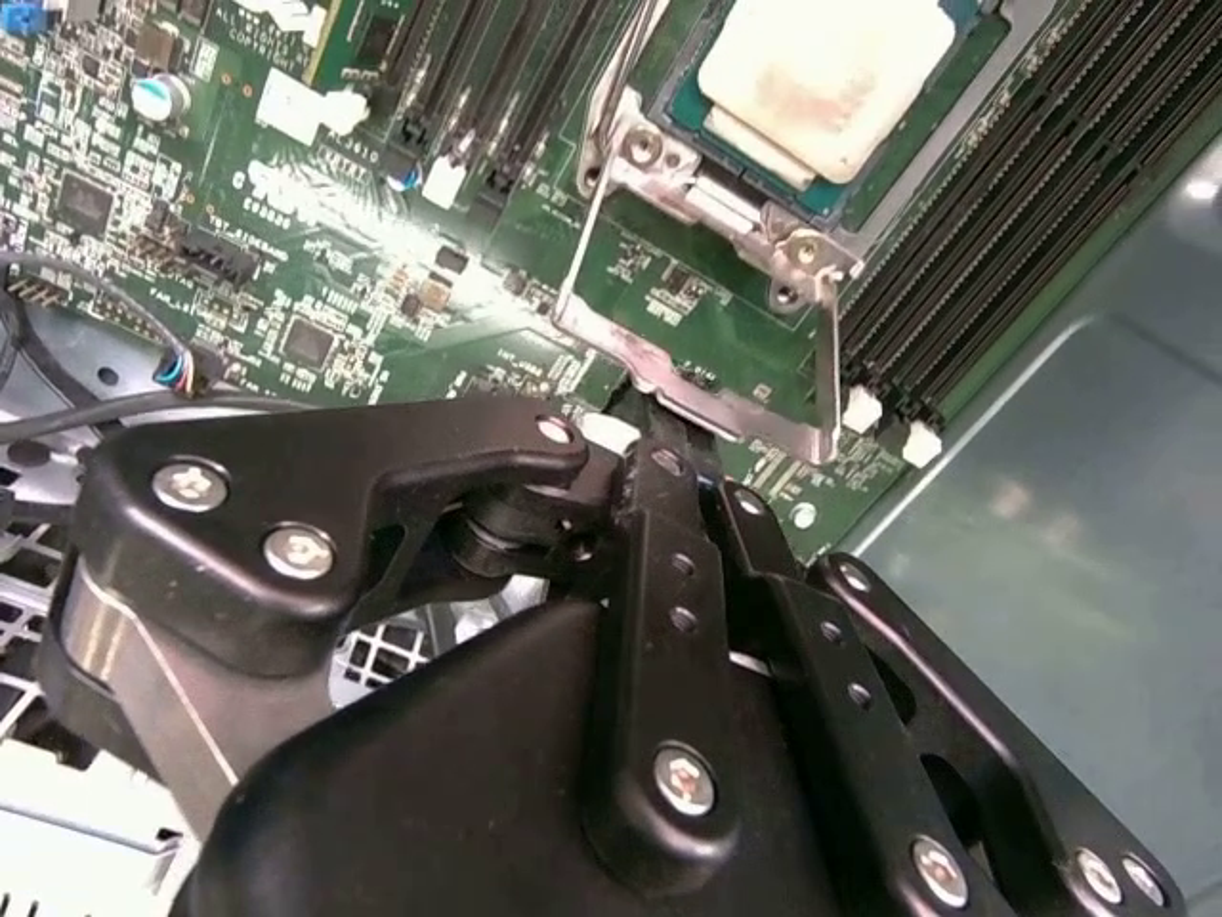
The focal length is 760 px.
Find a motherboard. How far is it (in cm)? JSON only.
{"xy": [816, 199], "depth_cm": 17.4}
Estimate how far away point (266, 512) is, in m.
0.071
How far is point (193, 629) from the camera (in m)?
0.066
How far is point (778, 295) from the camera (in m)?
0.192
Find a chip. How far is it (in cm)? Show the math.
Position in the image: (83, 209)
Opposite edges: (59, 196), (110, 213)
Size in the image = √((110 - 59)² + (213 - 196)²) = 54 px
Real size ≈ 1.2 cm
Distance = focal length × real size / size in the image = 760 × 1.2 / 54 = 16.9 cm
